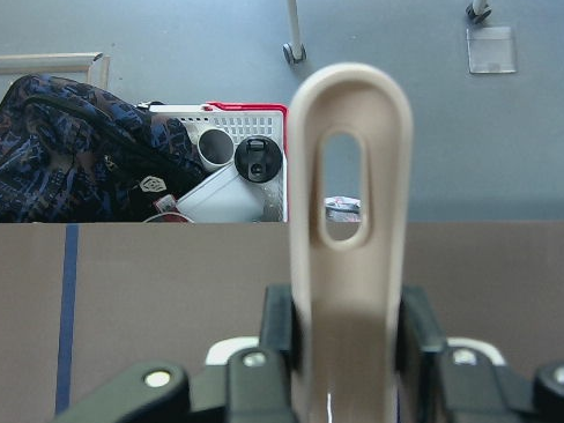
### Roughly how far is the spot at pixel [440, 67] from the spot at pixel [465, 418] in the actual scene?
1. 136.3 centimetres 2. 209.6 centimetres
1

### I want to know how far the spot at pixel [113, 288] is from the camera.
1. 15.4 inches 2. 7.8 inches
1

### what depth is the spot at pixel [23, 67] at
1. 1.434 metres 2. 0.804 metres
1

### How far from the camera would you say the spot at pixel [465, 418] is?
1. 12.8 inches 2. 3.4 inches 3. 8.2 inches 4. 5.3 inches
2

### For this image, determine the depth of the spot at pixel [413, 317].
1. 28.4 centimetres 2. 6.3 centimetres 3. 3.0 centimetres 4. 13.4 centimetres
4

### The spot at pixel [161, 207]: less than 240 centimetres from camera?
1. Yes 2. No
1

